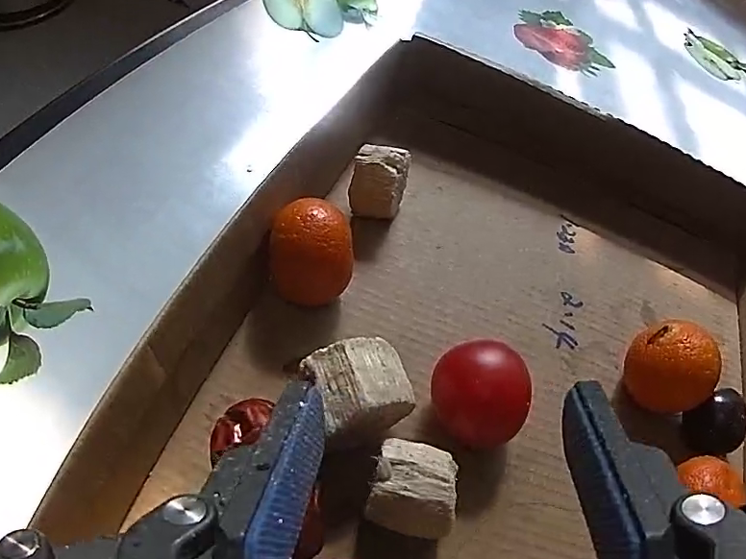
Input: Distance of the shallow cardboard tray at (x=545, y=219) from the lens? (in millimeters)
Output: 256 mm
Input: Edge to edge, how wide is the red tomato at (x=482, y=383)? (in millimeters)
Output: 29 mm
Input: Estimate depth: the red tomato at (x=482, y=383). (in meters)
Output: 0.162 m
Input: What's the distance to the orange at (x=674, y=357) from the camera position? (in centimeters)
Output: 18.5 cm
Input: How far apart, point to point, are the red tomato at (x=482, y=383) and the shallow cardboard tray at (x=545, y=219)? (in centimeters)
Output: 11.1 cm
